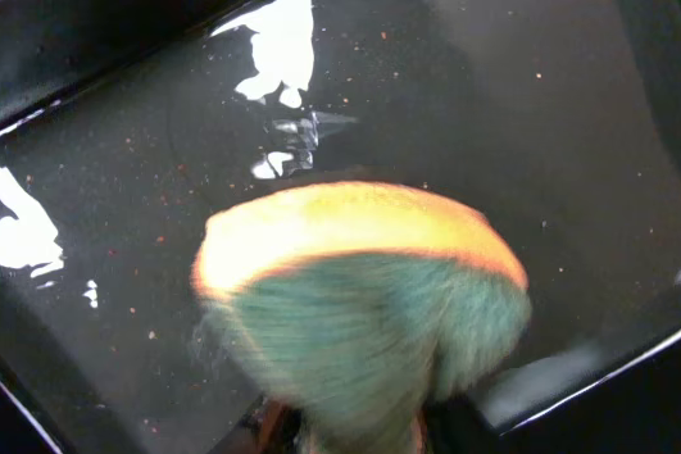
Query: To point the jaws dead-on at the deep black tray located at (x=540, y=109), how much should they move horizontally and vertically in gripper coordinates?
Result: 5.9 centimeters right; 4.8 centimeters up
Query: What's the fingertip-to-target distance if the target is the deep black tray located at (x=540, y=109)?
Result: 10.5 centimeters
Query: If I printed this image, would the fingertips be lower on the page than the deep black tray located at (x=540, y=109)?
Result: yes
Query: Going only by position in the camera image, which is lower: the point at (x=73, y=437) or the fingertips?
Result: the point at (x=73, y=437)
